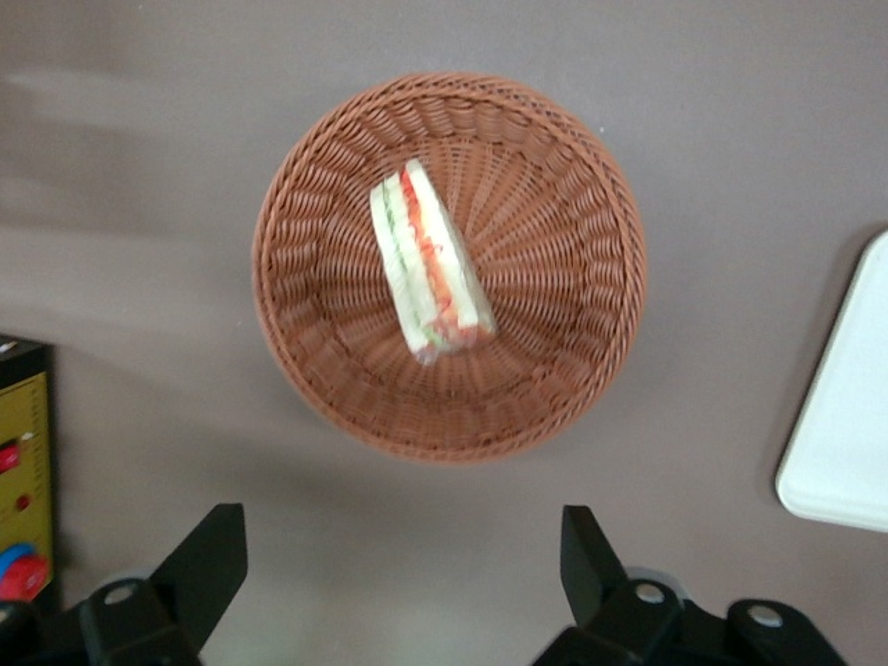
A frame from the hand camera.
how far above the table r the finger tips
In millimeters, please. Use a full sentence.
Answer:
The fingertips are 308 mm off the table.
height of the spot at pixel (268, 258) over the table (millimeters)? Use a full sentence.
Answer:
The spot at pixel (268, 258) is 56 mm above the table.
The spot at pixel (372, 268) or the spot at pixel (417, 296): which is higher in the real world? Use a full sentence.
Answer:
Of the spot at pixel (372, 268) and the spot at pixel (417, 296), the spot at pixel (417, 296) is higher.
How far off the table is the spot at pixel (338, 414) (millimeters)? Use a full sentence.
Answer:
Relative to the table, the height of the spot at pixel (338, 414) is 55 mm.
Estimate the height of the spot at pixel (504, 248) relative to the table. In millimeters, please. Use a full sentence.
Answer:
The spot at pixel (504, 248) is 22 mm above the table.
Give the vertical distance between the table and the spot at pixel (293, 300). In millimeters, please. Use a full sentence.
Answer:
Relative to the table, the height of the spot at pixel (293, 300) is 36 mm.
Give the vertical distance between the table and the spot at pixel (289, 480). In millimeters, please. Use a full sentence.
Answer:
Measured up from the table, the spot at pixel (289, 480) is at 0 mm.
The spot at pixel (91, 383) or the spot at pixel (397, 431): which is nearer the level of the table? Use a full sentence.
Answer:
Of the spot at pixel (91, 383) and the spot at pixel (397, 431), the spot at pixel (91, 383) is lower.
